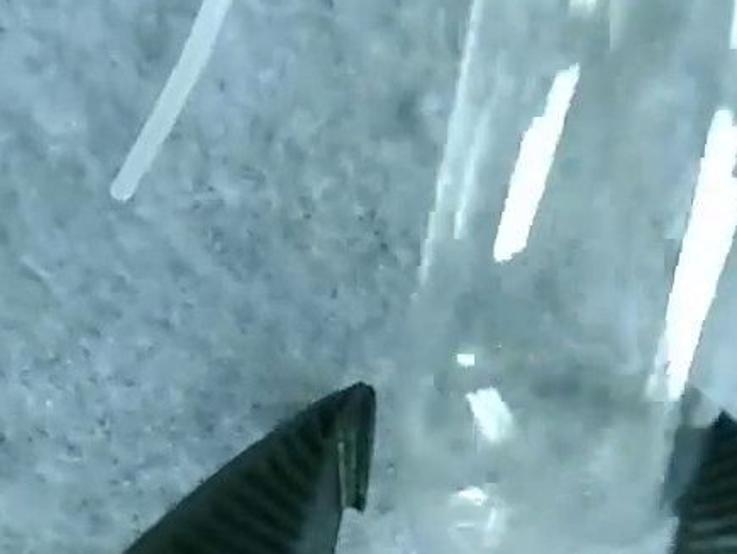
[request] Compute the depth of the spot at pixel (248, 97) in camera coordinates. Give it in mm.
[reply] 112 mm
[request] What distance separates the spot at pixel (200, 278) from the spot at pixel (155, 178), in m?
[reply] 0.017 m
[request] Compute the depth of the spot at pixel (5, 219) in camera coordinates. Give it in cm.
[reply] 12.1 cm
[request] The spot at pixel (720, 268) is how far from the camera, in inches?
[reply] 4.5 in
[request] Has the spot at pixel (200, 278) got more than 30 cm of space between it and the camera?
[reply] no
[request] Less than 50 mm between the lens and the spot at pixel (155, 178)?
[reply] no
